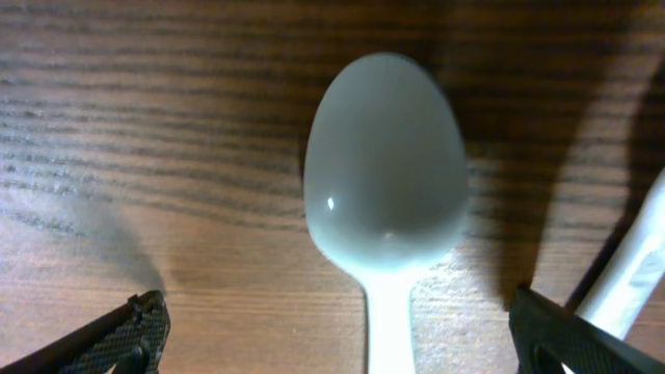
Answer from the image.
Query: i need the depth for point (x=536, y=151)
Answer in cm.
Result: I'd estimate 6.8 cm.
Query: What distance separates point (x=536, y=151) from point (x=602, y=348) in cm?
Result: Roughly 3.9 cm.
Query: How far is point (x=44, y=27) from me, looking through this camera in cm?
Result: Depth: 5.9 cm.
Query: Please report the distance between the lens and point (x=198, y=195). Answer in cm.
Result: Its depth is about 7.8 cm.
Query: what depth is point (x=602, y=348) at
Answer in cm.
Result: Point (x=602, y=348) sits about 6.3 cm away.
